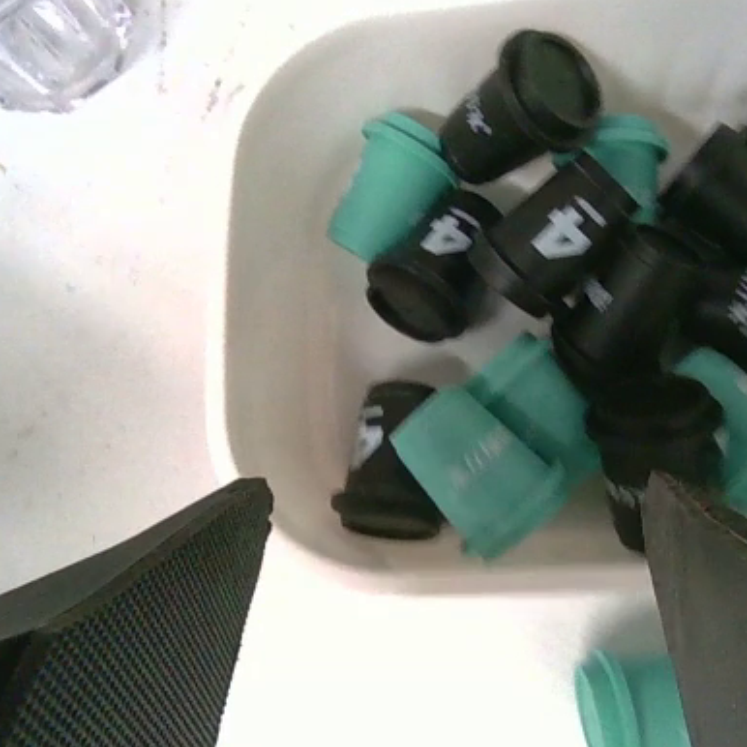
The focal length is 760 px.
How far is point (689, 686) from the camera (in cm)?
12.2
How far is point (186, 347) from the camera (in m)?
0.264
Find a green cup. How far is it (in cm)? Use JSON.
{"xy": [401, 179], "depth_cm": 23.4}
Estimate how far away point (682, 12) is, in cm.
21.1
